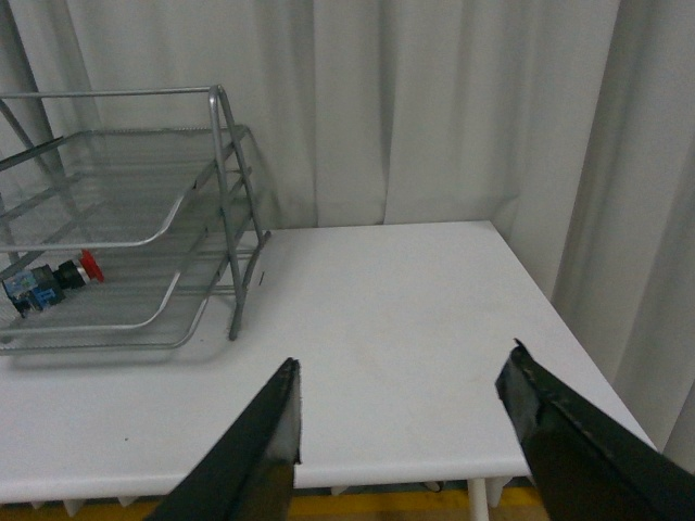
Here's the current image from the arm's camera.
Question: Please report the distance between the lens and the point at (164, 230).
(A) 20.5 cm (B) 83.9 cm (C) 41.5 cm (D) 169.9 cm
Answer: C

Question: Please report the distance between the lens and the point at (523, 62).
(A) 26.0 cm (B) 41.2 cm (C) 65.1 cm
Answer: C

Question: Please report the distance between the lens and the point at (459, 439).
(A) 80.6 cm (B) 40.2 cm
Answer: B

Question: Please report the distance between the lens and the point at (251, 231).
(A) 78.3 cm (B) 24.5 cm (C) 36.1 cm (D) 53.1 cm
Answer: A

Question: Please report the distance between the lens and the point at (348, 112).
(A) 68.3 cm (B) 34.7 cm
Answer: A

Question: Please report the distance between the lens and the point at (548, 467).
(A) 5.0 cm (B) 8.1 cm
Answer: B

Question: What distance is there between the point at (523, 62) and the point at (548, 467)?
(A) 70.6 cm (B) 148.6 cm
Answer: A

